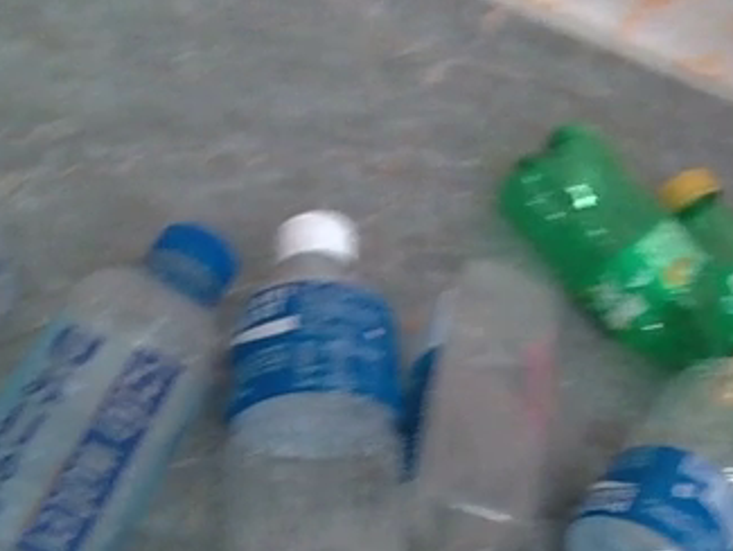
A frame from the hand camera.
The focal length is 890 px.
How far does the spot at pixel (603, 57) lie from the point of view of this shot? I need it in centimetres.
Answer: 58.1 centimetres
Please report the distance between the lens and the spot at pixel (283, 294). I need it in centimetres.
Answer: 32.4 centimetres
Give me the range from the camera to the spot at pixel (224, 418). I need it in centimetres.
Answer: 34.5 centimetres
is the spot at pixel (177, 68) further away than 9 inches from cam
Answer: Yep
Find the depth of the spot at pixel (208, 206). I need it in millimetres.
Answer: 400 millimetres
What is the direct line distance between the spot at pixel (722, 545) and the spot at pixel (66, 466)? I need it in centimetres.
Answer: 24.6 centimetres
